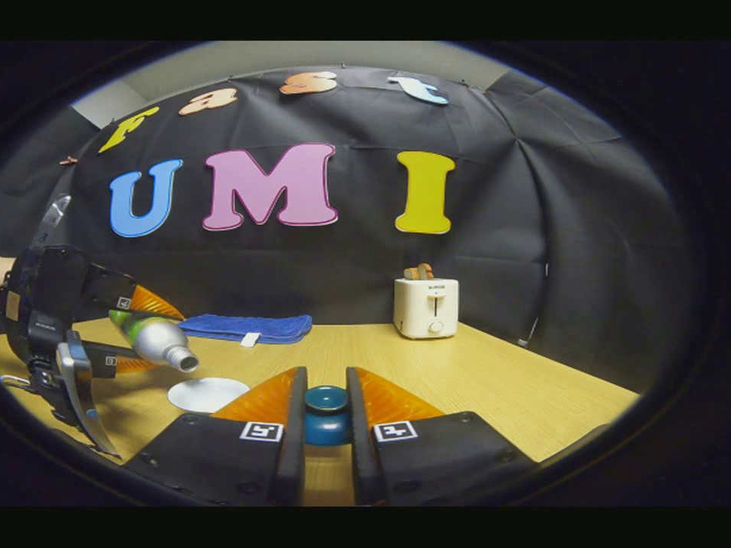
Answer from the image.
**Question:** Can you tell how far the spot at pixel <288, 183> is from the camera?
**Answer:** approx. 512 millimetres

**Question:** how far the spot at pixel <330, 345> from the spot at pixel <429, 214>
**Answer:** approx. 454 millimetres

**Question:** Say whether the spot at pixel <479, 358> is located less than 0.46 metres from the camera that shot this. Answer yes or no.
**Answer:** yes

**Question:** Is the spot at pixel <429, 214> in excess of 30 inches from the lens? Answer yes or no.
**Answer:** no

